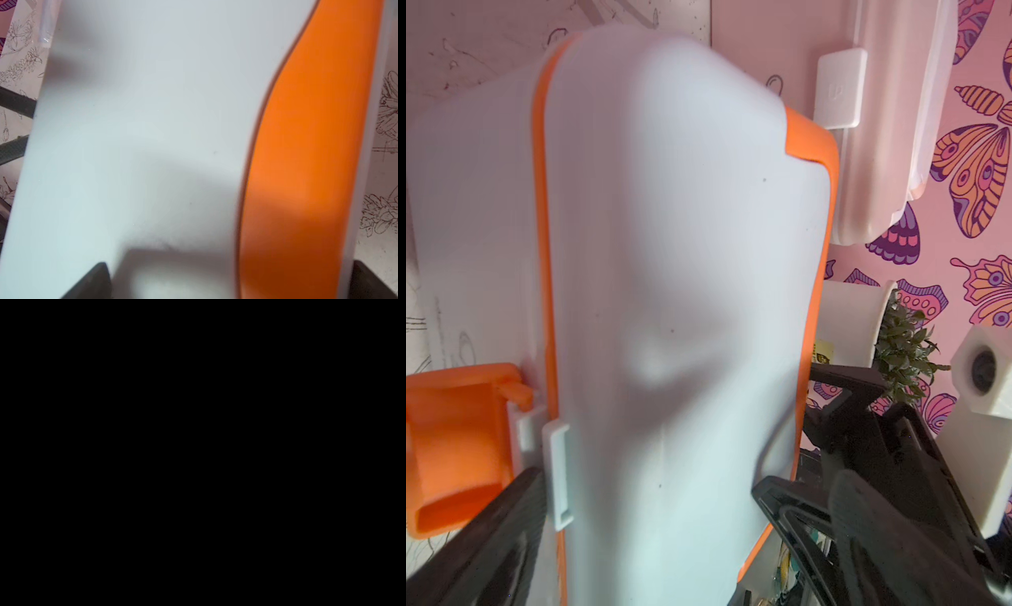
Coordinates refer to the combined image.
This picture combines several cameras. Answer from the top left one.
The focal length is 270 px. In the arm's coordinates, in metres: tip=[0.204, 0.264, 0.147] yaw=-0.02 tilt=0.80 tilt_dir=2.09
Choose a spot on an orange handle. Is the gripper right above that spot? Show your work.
Orange handle: pixel (313, 100)
Where the gripper would land: (228, 279)
Gap right in the image ≈ 0.036 m
Gap up in the image ≈ 0.053 m
Image right, in the arm's axes = (cos(yaw), sin(yaw)) = (cos(-0.02), sin(-0.02)) = (1.000, -0.020)
Image up, in the arm's axes = (-sin(yaw), cos(yaw)) = (0.020, 1.000)
Move = gap right × image right + gap up × image up = 0.036 × (1.000, -0.020) + 0.053 × (0.020, 1.000) = (0.037, 0.052) m
Target = tip + move = (0.204, 0.264) + (0.037, 0.052) = (0.241, 0.316) m
Distance to move = √(0.037² + 0.052²) = 0.064 m
Lined up (within 0.02 m)? 0.064 ≥ 0.02, so no
